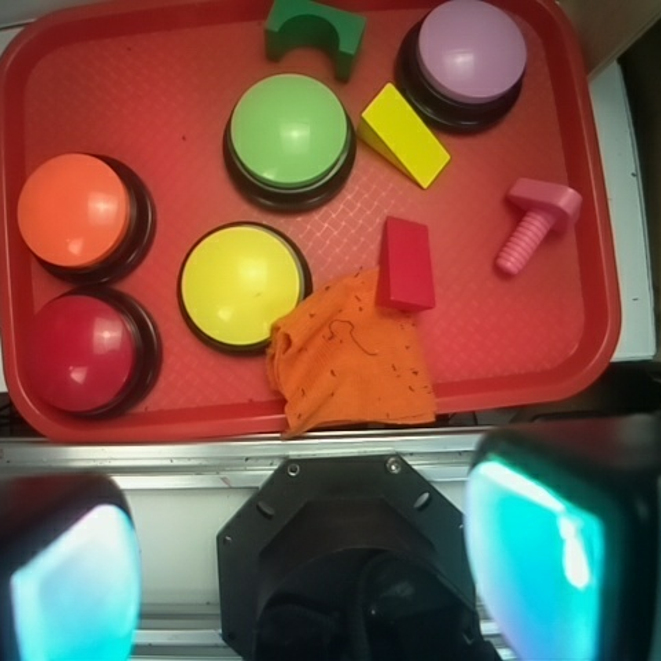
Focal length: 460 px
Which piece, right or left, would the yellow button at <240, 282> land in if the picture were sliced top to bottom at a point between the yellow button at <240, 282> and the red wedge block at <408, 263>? left
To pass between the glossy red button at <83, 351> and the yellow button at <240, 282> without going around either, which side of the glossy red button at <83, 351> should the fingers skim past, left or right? right
